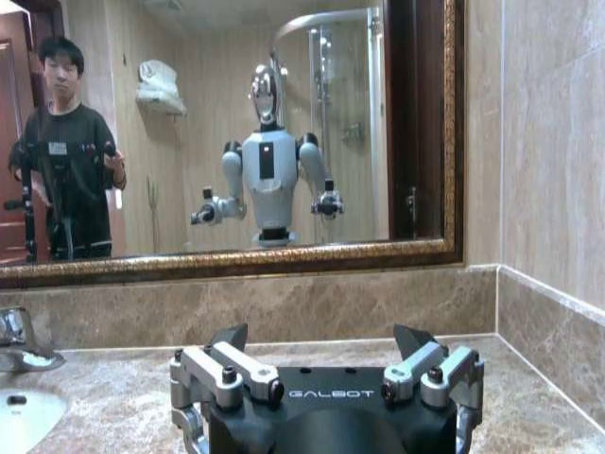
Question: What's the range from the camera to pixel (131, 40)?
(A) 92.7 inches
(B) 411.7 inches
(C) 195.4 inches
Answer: (A)

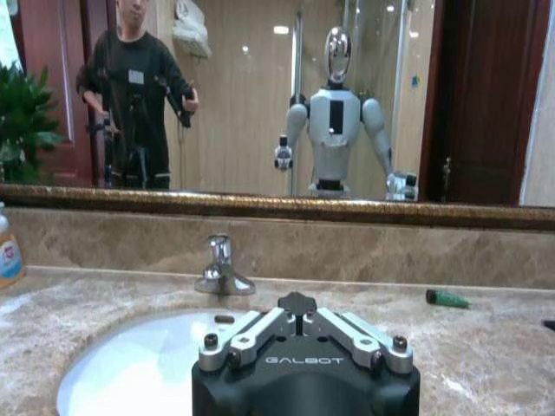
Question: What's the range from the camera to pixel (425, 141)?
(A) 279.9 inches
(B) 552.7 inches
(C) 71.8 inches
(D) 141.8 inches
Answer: (C)

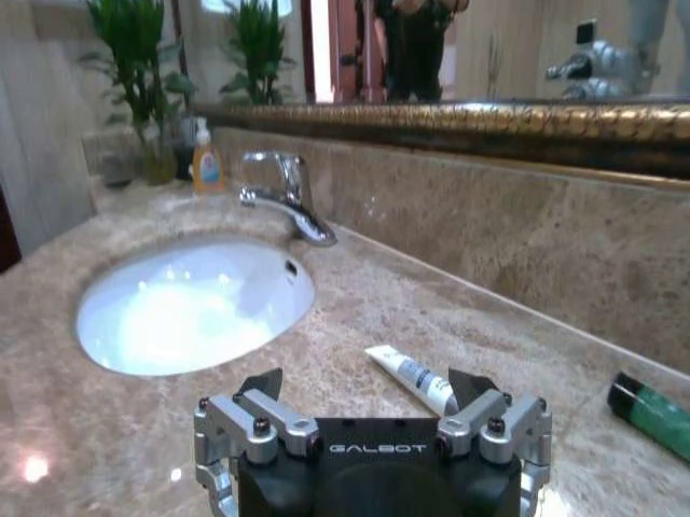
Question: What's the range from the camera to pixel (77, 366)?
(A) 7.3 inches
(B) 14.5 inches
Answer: (B)

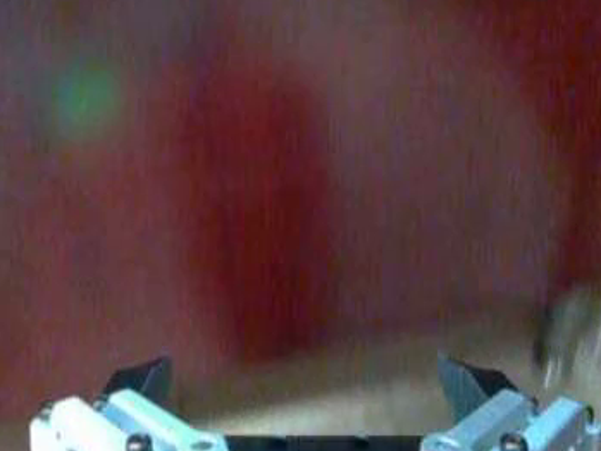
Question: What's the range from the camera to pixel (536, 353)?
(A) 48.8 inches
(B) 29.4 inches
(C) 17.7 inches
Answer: (B)

